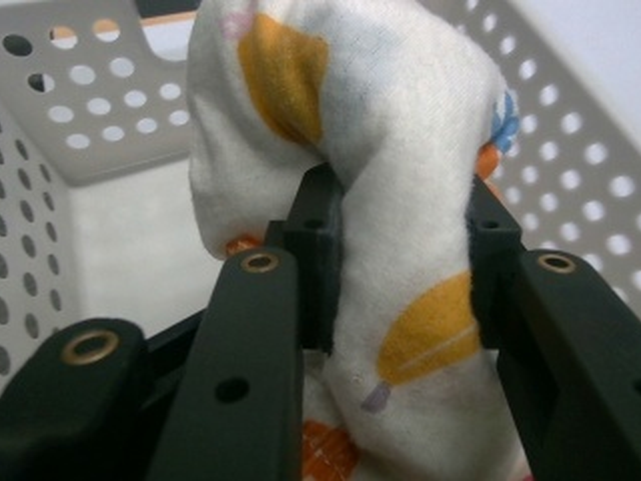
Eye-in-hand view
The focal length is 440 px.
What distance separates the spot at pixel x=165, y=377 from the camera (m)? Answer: 0.07 meters
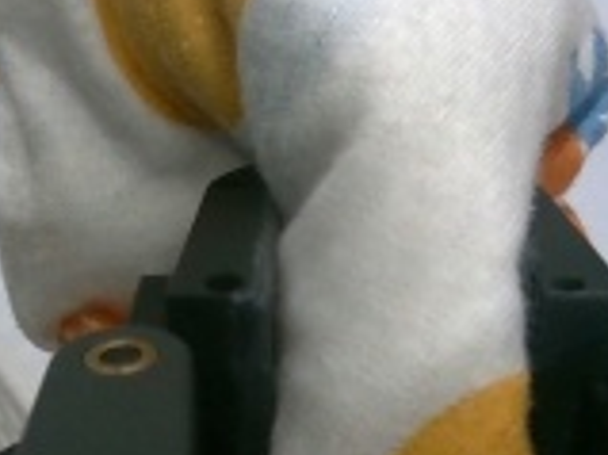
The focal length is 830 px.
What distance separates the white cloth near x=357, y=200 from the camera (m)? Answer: 0.09 meters
